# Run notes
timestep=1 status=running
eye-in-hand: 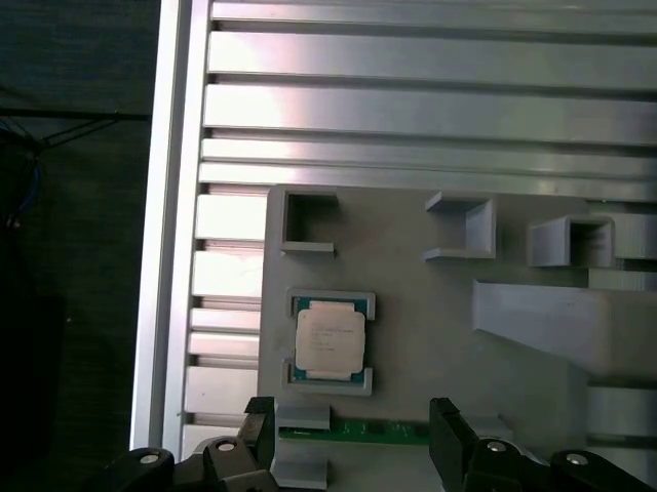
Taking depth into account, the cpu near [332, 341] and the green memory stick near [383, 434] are 6 centimetres apart.
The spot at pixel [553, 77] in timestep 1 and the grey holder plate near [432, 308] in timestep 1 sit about 18 centimetres from each other.
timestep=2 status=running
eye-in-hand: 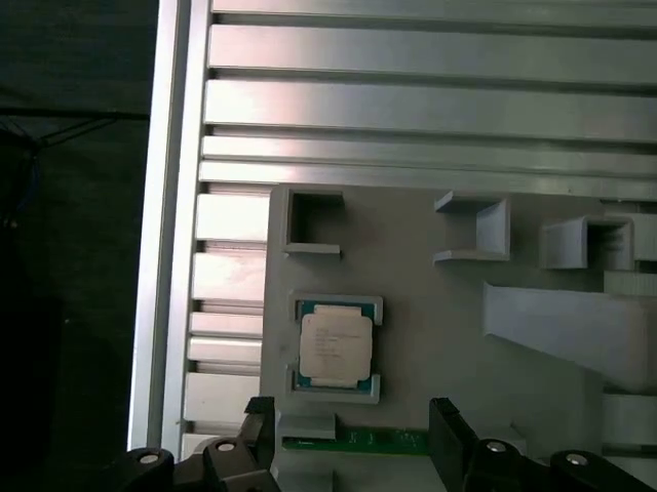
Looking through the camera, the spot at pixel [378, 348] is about 24 centimetres away.
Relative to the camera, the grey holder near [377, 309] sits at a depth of 23 centimetres.
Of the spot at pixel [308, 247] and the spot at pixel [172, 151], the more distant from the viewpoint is the spot at pixel [172, 151].
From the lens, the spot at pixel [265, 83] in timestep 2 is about 25 centimetres away.
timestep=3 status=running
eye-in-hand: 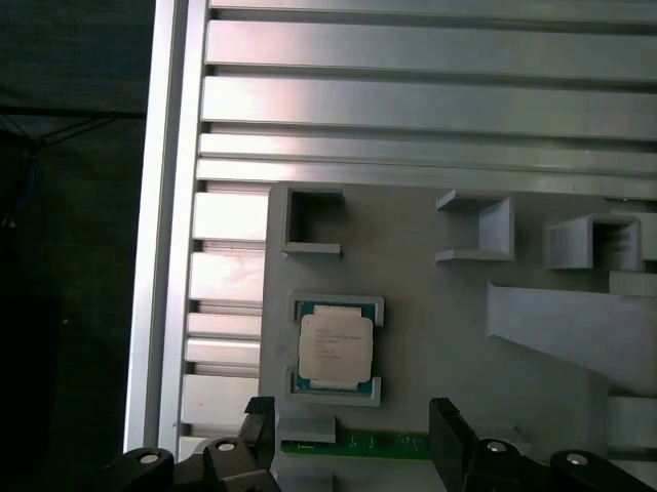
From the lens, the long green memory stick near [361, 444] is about 24 centimetres away.
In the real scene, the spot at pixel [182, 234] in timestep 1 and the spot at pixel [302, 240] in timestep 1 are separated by 9 centimetres, point to point.
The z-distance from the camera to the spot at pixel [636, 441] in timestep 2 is 23 centimetres.
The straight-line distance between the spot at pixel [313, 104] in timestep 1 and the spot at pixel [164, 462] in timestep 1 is 25 centimetres.
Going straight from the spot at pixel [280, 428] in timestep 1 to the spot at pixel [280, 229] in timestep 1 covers 12 centimetres.
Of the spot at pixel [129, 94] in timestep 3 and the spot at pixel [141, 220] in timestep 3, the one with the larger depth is the spot at pixel [129, 94] in timestep 3.
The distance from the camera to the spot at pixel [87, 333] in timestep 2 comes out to 109 centimetres.
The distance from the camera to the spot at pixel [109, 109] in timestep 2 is 114 centimetres.
